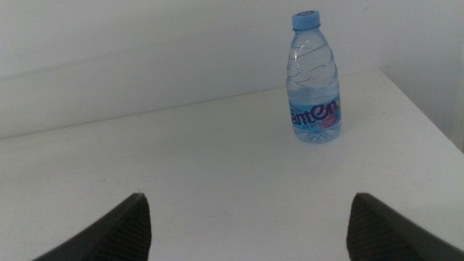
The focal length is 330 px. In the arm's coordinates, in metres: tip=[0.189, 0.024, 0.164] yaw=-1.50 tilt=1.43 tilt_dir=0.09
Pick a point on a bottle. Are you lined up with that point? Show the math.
Bottle: pixel (313, 89)
Where the gripper would land if it went straight down: below the image
Gap right in the image: about 0.079 m
Gap up in the image: about 0.282 m
Image right, in the arm's axes = (cos(yaw), sin(yaw)) = (cos(-1.50), sin(-1.50)) = (0.071, -0.997)
Image up, in the arm's axes = (-sin(yaw), cos(yaw)) = (0.997, 0.071)
Move = gap right * image right + gap up * image up = 0.079 * (0.071, -0.997) + 0.282 * (0.997, 0.071) = (0.287, -0.059) m
Goal = tip + move = (0.189, 0.024) + (0.287, -0.059) = (0.476, -0.035) m
Length of the move = sqrt(0.287^2 + (-0.059)^2) = 0.293 m
Lined up (within 0.02 m)? 0.293 >= 0.02, so no
